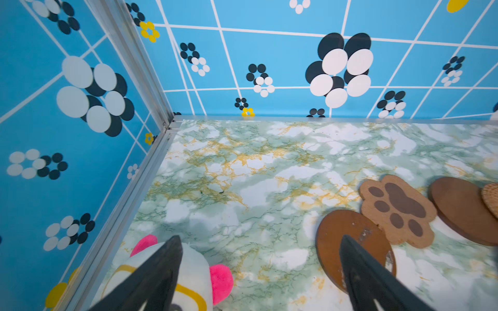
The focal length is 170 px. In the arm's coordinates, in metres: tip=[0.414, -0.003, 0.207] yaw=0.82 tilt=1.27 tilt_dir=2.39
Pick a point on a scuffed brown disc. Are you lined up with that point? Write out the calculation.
Scuffed brown disc: at (345, 221)
Going straight down, the gripper lands at: (260, 300)
Offset right in the image ≈ 0.141 m
Offset up in the image ≈ 0.091 m
Image right, in the arm's axes = (cos(yaw), sin(yaw)) = (cos(0.82), sin(0.82)) = (0.682, 0.731)
Image up, in the arm's axes = (-sin(yaw), cos(yaw)) = (-0.731, 0.682)
Move = offset right · image right + offset up · image up = 0.141 · (0.682, 0.731) + 0.091 · (-0.731, 0.682) = (0.030, 0.165) m
Target = tip + move = (0.414, -0.003) + (0.030, 0.165) = (0.444, 0.162) m
Length of the move = √(0.030² + 0.165²) = 0.168 m
Lined up (within 0.02 m)? 0.168 ≥ 0.02, so no
